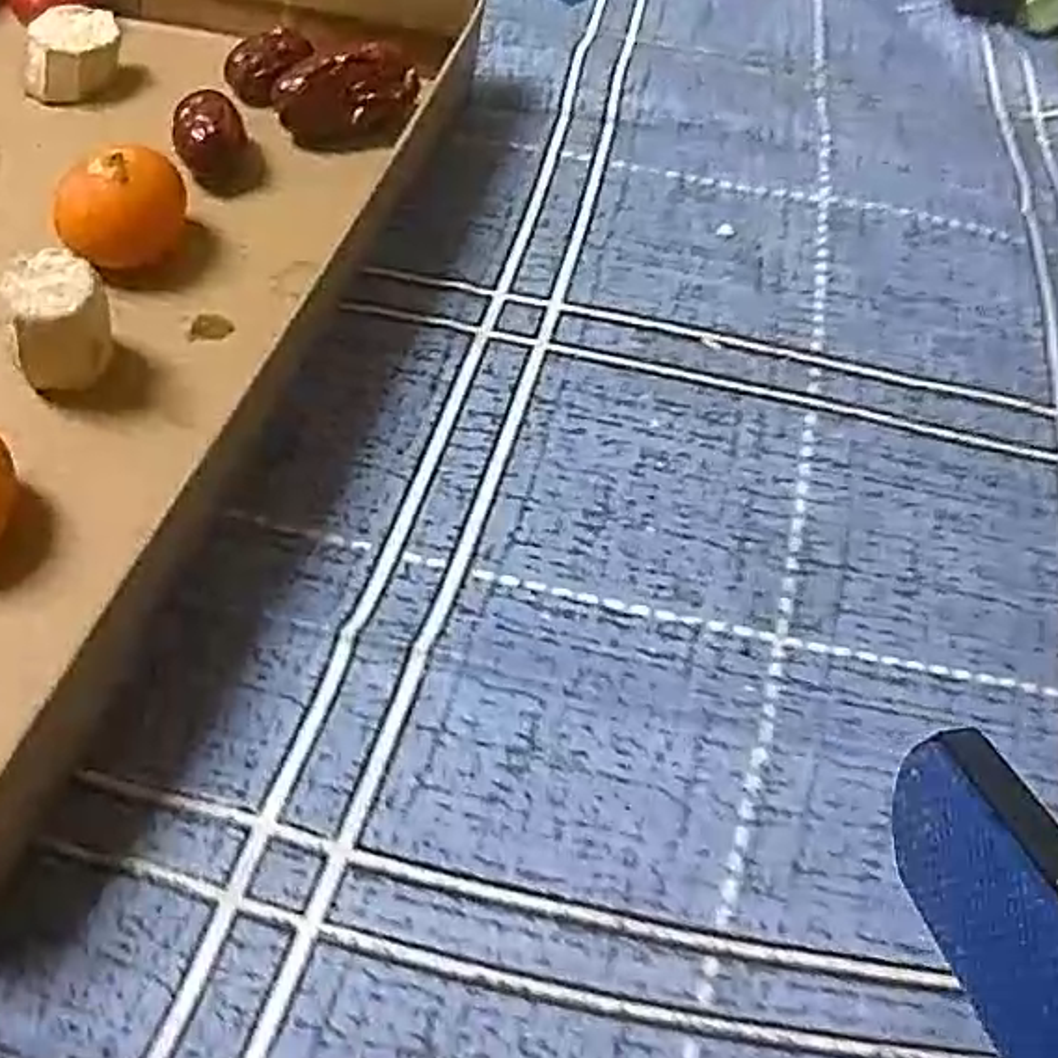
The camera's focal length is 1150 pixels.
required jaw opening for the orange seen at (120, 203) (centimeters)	3.4
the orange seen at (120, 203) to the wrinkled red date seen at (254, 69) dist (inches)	3.4
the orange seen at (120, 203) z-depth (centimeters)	27.6
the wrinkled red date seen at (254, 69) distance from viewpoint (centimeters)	34.1
